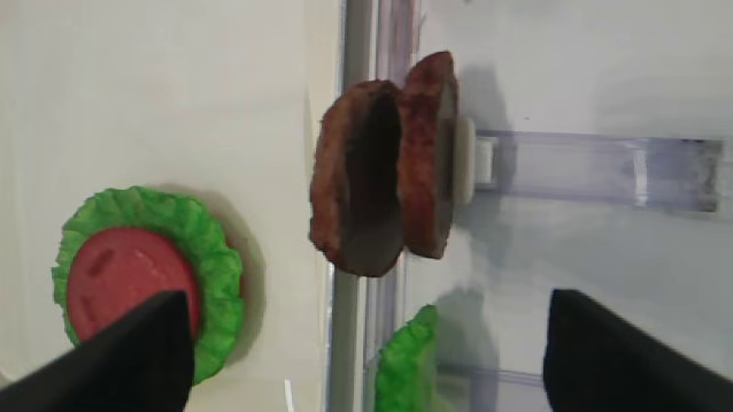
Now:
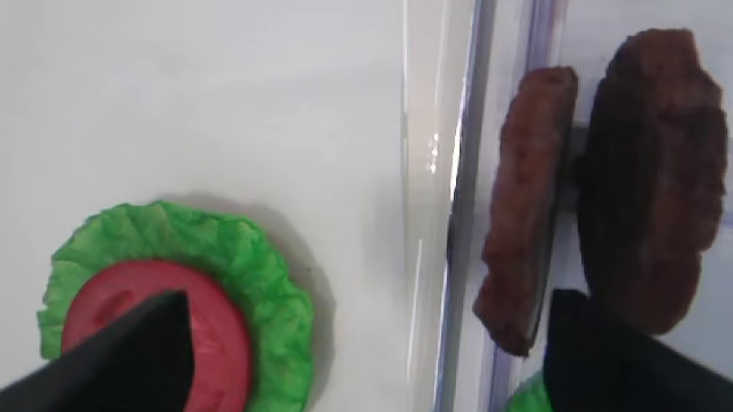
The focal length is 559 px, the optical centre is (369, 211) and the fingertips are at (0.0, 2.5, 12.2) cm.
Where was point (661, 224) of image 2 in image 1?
[402, 170]
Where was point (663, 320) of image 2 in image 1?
[423, 239]
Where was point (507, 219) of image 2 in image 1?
[319, 170]
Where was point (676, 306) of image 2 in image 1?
[425, 228]
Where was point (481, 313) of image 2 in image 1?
[311, 237]
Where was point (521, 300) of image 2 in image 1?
[330, 224]
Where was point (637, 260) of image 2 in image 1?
[398, 197]
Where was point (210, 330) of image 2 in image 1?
[167, 279]
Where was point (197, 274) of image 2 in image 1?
[157, 237]
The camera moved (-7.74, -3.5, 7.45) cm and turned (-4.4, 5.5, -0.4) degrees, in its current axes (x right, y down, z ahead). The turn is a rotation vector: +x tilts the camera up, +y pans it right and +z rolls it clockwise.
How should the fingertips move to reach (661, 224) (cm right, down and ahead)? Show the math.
Same point in image 1: (402, 170)
Lens distortion: small
Corrected for the turn = (402, 170) rotated by (4.4, -5.5, 0.4) degrees = (349, 127)
Shift in x = 349 - 661 = -312 px
Pixels from centre = 349 - 369 = -20 px
Depth = (focal length * move right - pixels from centre * move ahead) / shift = (559 * (-7.74) - (-20) * 7.45) / (-312) = (-4326.66 - (-149)) / (-312) = -4177.66 / (-312) = 13.4 cm
Right of the camera = (x - centre x) * depth / focal length = (661 - 369) * 13.4 / 559 = 7.0 cm
Down from the camera = (y - centre y) * depth / focal length = (224 - 211) * 13.4 / 559 = 0.3 cm
From the fingertips = (right, down, depth) - fingertips = (7.0, 0.3, 13.4) - (0.0, 2.5, 12.2) = (7.0, -2.2, 1.2) cm
If I closed now, would that point be between the fingertips? no
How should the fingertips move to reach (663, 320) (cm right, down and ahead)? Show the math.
Same point in image 1: (423, 239)
Lens distortion: small
Corrected for the turn = (423, 239) rotated by (4.4, -5.5, 0.4) degrees = (369, 196)
Shift in x = 369 - 663 = -294 px
Pixels from centre = 369 - 369 = 0 px
Depth = (focal length * move right - pixels from centre * move ahead) / shift = (559 * (-7.74) - 0 * 7.45) / (-294) = (-4326.66 - 0) / (-294) = -4326.66 / (-294) = 14.7 cm
Right of the camera = (x - centre x) * depth / focal length = (663 - 369) * 14.7 / 559 = 7.7 cm
Down from the camera = (y - centre y) * depth / focal length = (320 - 211) * 14.7 / 559 = 2.9 cm
From the fingertips = (right, down, depth) - fingertips = (7.7, 2.9, 14.7) - (0.0, 2.5, 12.2) = (7.7, 0.4, 2.5) cm
If I closed now, would that point be between the fingertips? no
